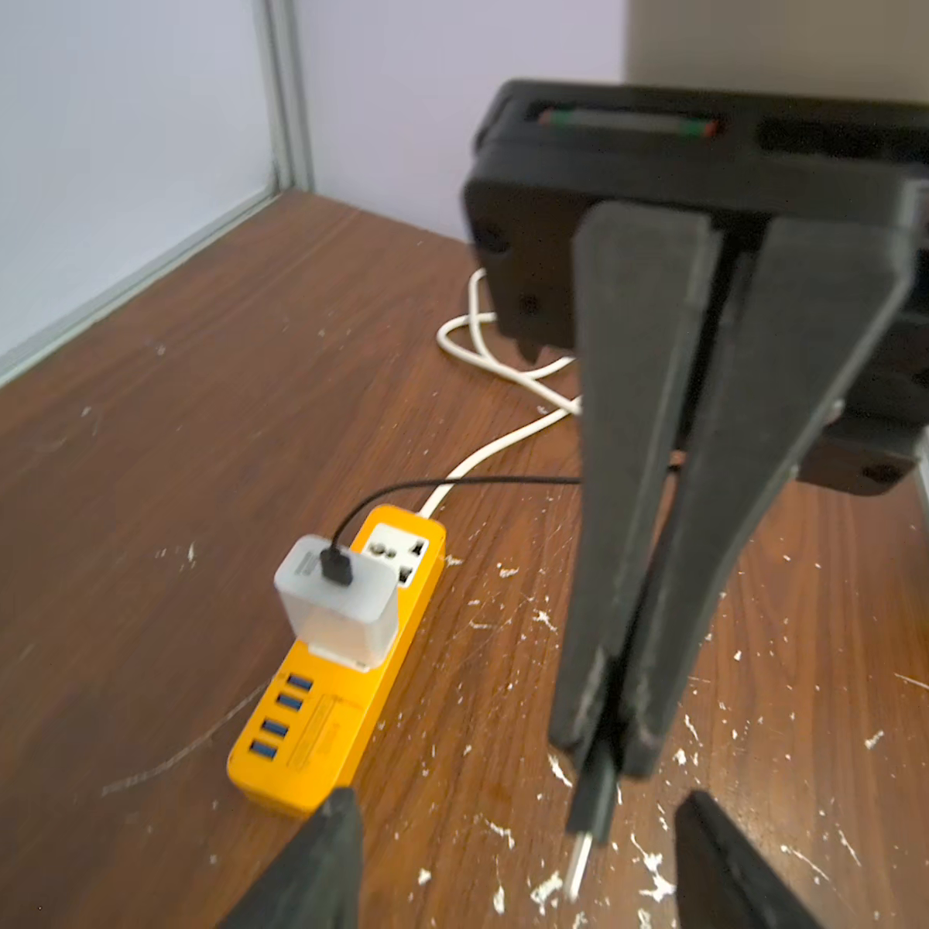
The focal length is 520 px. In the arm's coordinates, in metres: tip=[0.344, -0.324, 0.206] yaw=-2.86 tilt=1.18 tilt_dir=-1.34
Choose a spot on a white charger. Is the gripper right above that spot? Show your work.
White charger: pixel (344, 617)
Going straight down, the gripper lands at: (514, 801)
Error right in the picture ≈ -0.060 m
Error up in the picture ≈ 0.090 m
Picture right, in the arm's axes = (cos(yaw), sin(yaw)) = (cos(-2.86), sin(-2.86)) = (-0.961, -0.278)
Picture up, in the arm's axes = (-sin(yaw), cos(yaw)) = (0.278, -0.961)
Move = error right × picture right + error up × picture up = -0.060 × (-0.961, -0.278) + 0.090 × (0.278, -0.961) = (0.083, -0.070) m
New position = tip + move = (0.344, -0.324) + (0.083, -0.070) = (0.427, -0.394) m
Length of the move = √(0.083² + (-0.070)²) = 0.109 m
Lined up (within 0.02 m)? 0.109 ≥ 0.02, so no
